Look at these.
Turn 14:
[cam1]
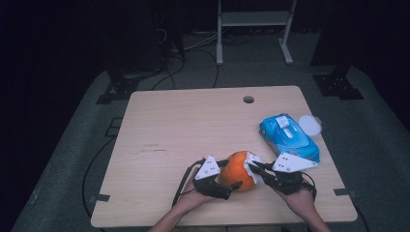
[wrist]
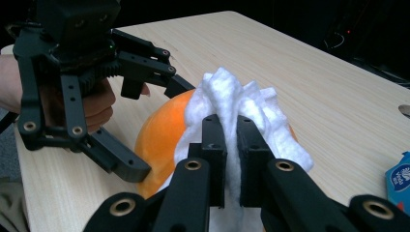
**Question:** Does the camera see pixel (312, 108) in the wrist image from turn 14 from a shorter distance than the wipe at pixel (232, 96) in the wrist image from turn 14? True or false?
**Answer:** False

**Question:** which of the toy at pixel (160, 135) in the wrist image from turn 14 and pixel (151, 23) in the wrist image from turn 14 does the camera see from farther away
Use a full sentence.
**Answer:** Given the toy at pixel (160, 135) in the wrist image from turn 14 and pixel (151, 23) in the wrist image from turn 14, the farther one from the lens is pixel (151, 23) in the wrist image from turn 14.

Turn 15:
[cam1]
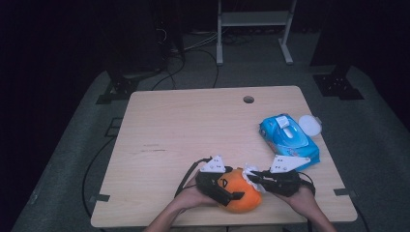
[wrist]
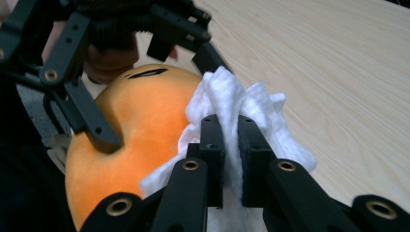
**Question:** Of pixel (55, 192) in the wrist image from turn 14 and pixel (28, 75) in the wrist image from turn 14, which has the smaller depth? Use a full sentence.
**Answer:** Of the two, pixel (55, 192) in the wrist image from turn 14 and pixel (28, 75) in the wrist image from turn 14, the one nearest the camera is pixel (28, 75) in the wrist image from turn 14.

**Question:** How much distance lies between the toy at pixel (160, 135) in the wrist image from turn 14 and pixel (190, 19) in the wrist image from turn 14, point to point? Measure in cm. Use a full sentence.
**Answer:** Measured point to point, the toy at pixel (160, 135) in the wrist image from turn 14 and pixel (190, 19) in the wrist image from turn 14 are 54.9 cm apart.

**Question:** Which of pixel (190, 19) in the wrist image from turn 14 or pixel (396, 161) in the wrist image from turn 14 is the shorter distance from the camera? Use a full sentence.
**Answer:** Of pixel (190, 19) in the wrist image from turn 14 and pixel (396, 161) in the wrist image from turn 14, the shallower in depth is pixel (396, 161) in the wrist image from turn 14.

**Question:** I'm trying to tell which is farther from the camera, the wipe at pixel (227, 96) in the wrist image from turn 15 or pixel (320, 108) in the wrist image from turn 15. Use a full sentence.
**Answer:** Between the wipe at pixel (227, 96) in the wrist image from turn 15 and pixel (320, 108) in the wrist image from turn 15, the one lying at greater depth is pixel (320, 108) in the wrist image from turn 15.

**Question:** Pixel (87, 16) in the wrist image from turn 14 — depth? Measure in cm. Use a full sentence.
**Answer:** Along the camera's viewing axis, pixel (87, 16) in the wrist image from turn 14 is 14.7 cm out.

